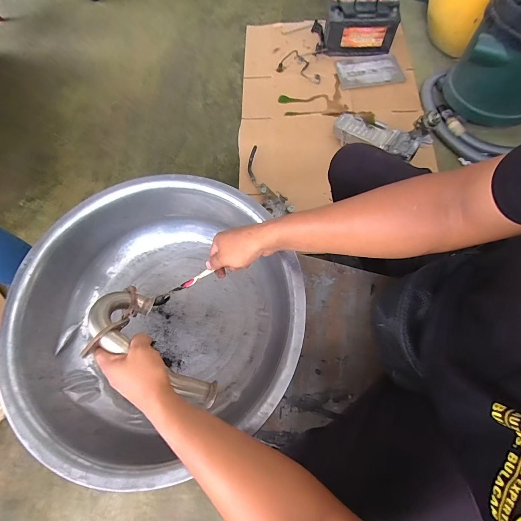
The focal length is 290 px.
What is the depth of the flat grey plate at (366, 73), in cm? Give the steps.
Edge pixels: (337, 75), (400, 67)
Actual size ≈ 30.1 cm
Size in the image = √((400 - 337)² + (75 - 67)²) = 64 px
Depth = focal length × actual size / size in the image = 290 × 30.1 / 64 = 136.4 cm
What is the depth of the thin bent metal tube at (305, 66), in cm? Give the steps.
Edge pixels: (277, 65), (321, 78)
Actual size ≈ 21.7 cm
Size in the image = √((321 - 277)² + (78 - 65)²) = 46 px
Depth = focal length × actual size / size in the image = 290 × 21.7 / 46 = 136.8 cm
